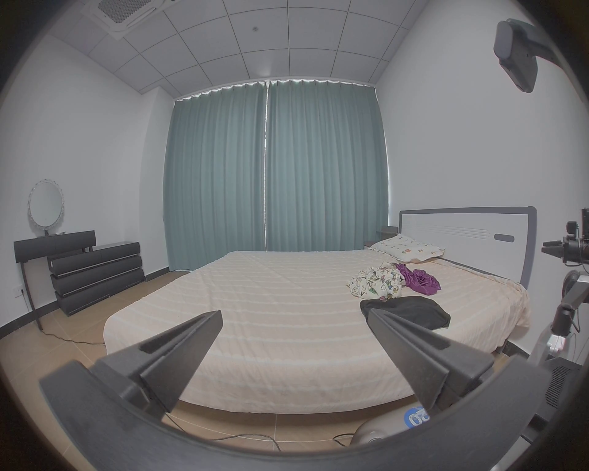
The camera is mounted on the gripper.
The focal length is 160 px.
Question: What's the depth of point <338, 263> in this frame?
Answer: 123.1 cm, roughly.

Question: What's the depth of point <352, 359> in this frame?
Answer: 33.7 cm, roughly.

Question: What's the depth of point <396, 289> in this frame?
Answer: 60.9 cm, roughly.

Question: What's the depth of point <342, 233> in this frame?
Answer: 203.8 cm, roughly.

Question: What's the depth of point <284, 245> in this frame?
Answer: 205.6 cm, roughly.

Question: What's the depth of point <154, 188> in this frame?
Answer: 179.1 cm, roughly.

